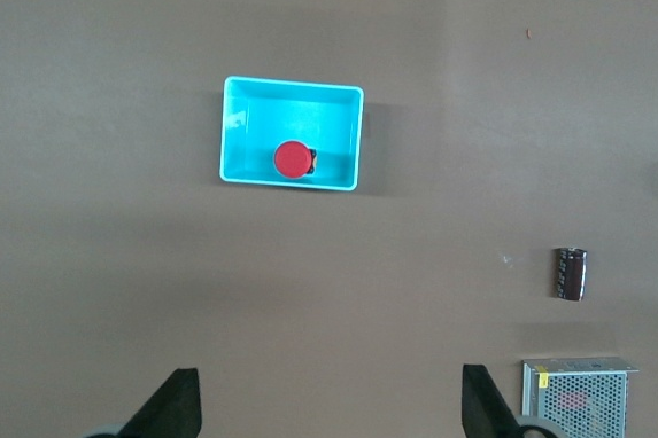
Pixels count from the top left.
The picture puts the cyan box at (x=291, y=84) at a depth of 46.3 centimetres.
The left/right gap between the gripper fingers and the cyan box measures 6.4 centimetres to the left.
The gripper's remaining advance to be level with the red button is 30.1 centimetres.
The lateral and vertical move bringing the gripper in line with the red button is 6.0 centimetres to the left and 8.8 centimetres up.
